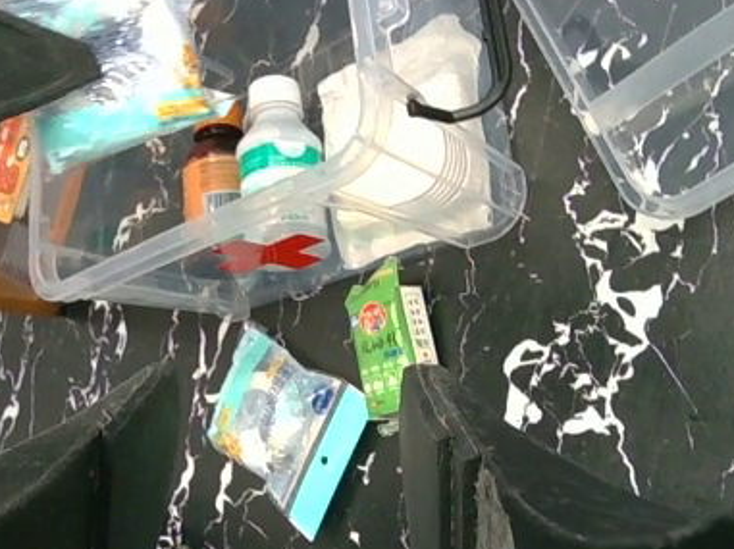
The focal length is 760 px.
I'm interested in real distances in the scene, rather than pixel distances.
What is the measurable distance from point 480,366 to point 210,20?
311mm

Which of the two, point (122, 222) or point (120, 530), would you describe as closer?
point (120, 530)

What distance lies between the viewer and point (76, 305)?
0.55 m

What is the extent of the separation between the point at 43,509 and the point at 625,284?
275 millimetres

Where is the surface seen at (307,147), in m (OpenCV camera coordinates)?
(-0.031, -0.065, 0.392)

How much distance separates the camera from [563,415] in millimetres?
318

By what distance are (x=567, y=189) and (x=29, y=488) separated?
0.947 ft

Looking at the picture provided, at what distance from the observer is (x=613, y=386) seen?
30.7cm

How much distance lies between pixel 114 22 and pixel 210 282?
0.15m

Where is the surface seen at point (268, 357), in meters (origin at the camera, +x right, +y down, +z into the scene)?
(-0.054, 0.045, 0.410)

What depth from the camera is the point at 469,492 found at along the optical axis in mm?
86

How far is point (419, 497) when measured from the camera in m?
0.12

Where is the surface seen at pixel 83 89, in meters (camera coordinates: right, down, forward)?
(-0.099, -0.065, 0.261)

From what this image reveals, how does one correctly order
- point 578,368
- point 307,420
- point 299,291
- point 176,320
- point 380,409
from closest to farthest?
point 578,368 < point 380,409 < point 307,420 < point 299,291 < point 176,320

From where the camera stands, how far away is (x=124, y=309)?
515 millimetres

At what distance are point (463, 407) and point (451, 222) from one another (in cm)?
21.3

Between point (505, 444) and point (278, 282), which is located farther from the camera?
point (278, 282)

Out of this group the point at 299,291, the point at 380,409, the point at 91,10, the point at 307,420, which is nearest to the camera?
the point at 91,10

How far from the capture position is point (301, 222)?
1.068 feet

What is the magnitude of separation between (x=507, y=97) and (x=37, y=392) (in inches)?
16.50

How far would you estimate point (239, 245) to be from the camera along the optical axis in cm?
33.4

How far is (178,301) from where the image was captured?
0.40 m

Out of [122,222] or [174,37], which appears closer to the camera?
[174,37]
